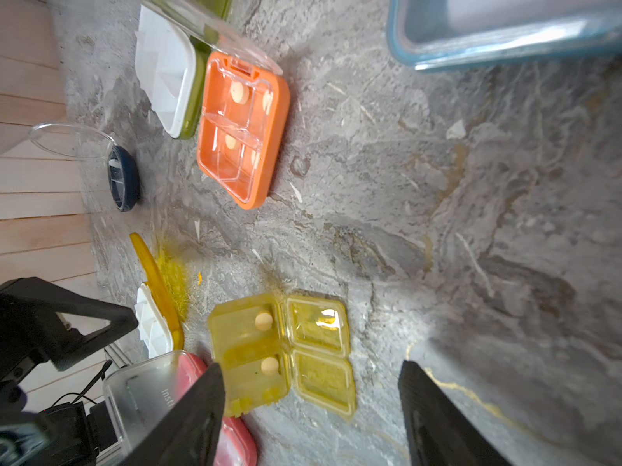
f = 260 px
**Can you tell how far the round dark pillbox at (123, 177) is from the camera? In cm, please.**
30.2 cm

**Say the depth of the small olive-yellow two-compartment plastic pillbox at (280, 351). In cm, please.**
16.1 cm

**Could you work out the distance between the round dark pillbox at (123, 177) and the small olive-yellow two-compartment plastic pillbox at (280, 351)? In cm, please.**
27.3 cm

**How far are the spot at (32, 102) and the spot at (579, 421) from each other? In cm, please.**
88.7 cm

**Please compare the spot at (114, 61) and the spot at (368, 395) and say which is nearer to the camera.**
the spot at (368, 395)

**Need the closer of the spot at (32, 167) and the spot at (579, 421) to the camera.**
the spot at (579, 421)

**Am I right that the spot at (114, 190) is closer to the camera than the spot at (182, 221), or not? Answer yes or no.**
no

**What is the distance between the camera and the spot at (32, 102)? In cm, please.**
56.1 cm

